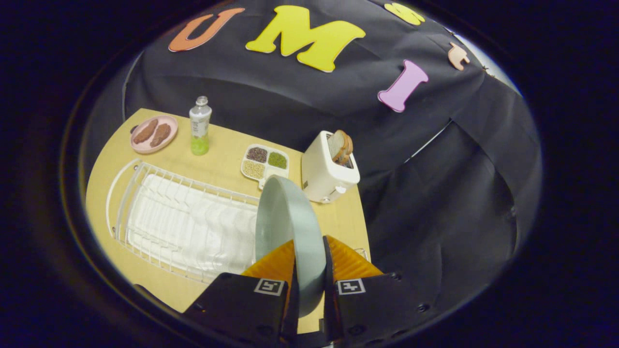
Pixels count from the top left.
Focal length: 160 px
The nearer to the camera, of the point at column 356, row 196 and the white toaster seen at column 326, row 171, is the white toaster seen at column 326, row 171.
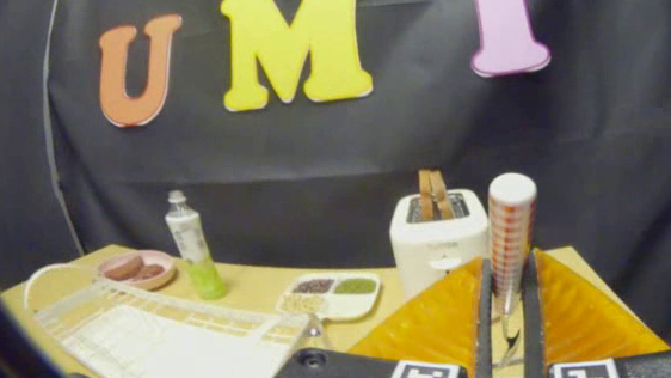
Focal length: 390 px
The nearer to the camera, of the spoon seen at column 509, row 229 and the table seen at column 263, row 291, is the spoon.
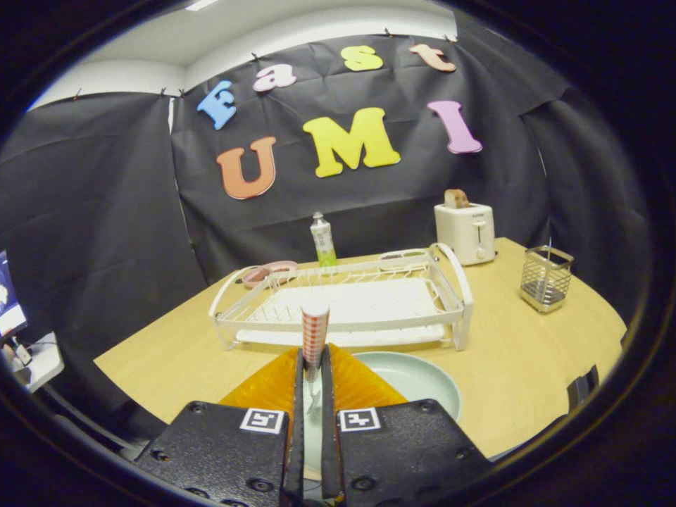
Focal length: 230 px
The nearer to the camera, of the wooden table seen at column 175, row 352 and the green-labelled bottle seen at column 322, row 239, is the wooden table.
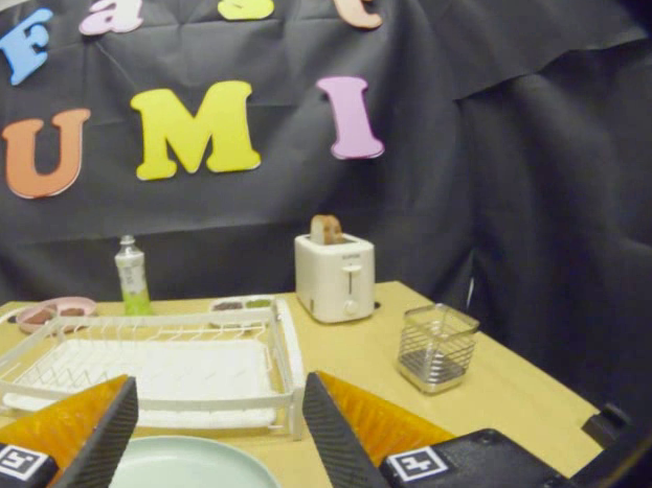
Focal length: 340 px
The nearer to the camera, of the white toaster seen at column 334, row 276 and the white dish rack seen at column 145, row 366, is the white dish rack.
